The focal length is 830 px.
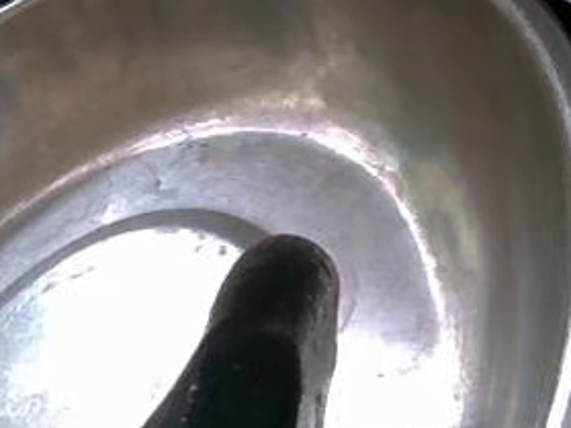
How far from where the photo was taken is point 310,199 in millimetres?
156

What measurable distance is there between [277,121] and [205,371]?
0.105m

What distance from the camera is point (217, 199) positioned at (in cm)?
17.1

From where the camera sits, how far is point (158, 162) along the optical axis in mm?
189

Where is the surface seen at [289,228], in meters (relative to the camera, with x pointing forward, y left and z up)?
(0.155, -0.001, -0.003)

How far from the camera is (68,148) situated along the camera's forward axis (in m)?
0.204

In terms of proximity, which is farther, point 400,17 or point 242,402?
point 400,17

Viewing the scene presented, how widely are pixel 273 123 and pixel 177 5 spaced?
3.9cm

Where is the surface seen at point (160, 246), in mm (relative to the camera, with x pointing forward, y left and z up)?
(172, 25, -7)

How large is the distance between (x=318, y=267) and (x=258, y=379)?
3.3cm

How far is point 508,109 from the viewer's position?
0.115m

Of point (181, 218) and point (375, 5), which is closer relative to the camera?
point (375, 5)

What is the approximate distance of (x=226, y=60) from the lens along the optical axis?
182 millimetres

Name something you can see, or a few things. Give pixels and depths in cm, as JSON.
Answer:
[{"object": "steel bowl", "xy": [97, 347], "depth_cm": 16.3}]

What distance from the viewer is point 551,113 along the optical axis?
9.7cm

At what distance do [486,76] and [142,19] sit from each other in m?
0.100

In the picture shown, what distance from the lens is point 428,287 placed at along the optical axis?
0.130 meters

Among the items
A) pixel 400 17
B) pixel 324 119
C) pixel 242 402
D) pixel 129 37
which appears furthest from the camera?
pixel 129 37
